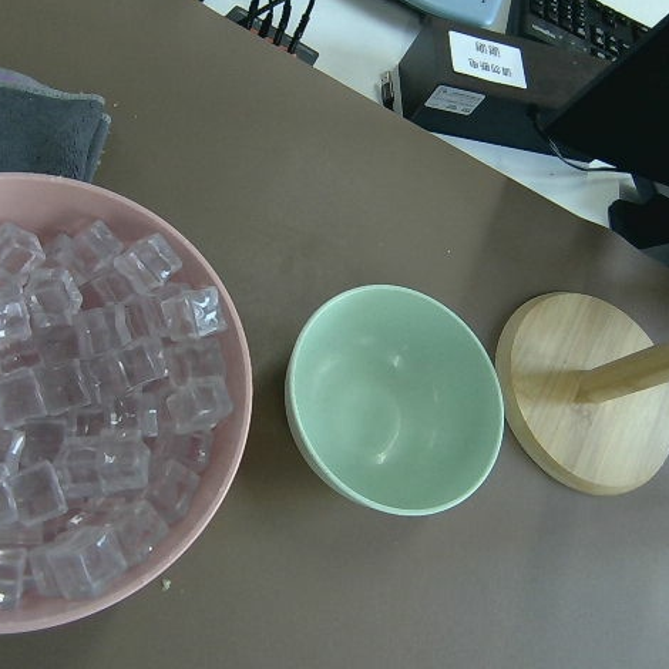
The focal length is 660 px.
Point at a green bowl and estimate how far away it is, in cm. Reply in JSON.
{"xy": [394, 409], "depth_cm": 41.9}
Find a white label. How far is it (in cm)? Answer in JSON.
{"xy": [480, 57], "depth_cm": 62.8}
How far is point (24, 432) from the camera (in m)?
0.321
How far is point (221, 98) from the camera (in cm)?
47.9
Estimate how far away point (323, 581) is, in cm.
38.3
